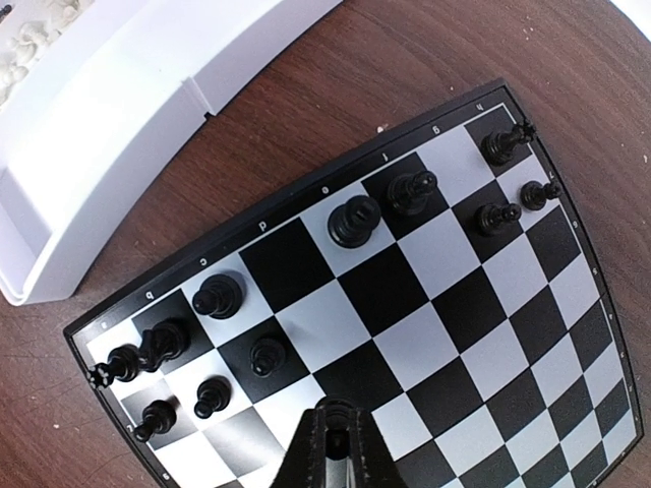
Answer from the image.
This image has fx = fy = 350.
(1) How far off is the surface at (224, 408) from whoever took this picture?
Solution: about 5.5 in
(2) What is the depth value of the surface at (514, 303)?
Solution: about 6.1 in
(3) Give the depth of the surface at (66, 465) relative to the camera.
Solution: about 5.7 in
(4) Any idea how far the surface at (255, 53) is from the surface at (224, 408)?
Solution: about 6.7 in
(5) what depth is the surface at (467, 153) at
Solution: about 6.3 in
